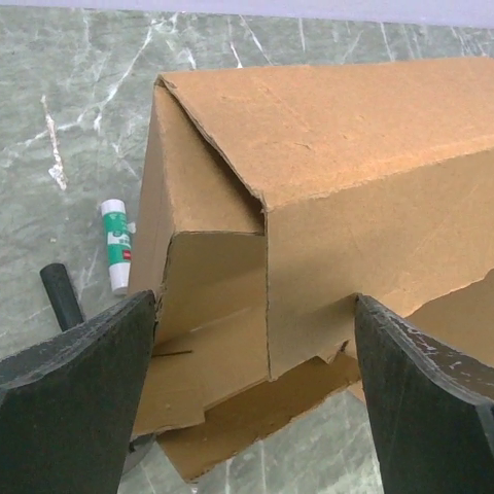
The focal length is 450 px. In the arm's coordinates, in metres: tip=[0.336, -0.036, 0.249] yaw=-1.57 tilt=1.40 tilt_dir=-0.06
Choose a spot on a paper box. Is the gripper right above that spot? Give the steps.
Paper box: pixel (367, 179)
Where the gripper would land: (253, 301)
Gap right in the picture ~ 0.021 m
Gap up in the picture ~ 0.025 m
Picture right, in the arm's axes = (cos(yaw), sin(yaw)) = (cos(-1.57), sin(-1.57)) = (0.001, -1.000)
Picture up, in the arm's axes = (-sin(yaw), cos(yaw)) = (1.000, 0.001)
Move = gap right * picture right + gap up * picture up = 0.021 * (0.001, -1.000) + 0.025 * (1.000, 0.001) = (0.025, -0.021) m
Goal = tip + move = (0.336, -0.036) + (0.025, -0.021) = (0.361, -0.057) m
Length of the move = sqrt(0.025**2 + (-0.021)**2) = 0.033 m
Lined up (within 0.02 m)? 0.033 >= 0.02, so no
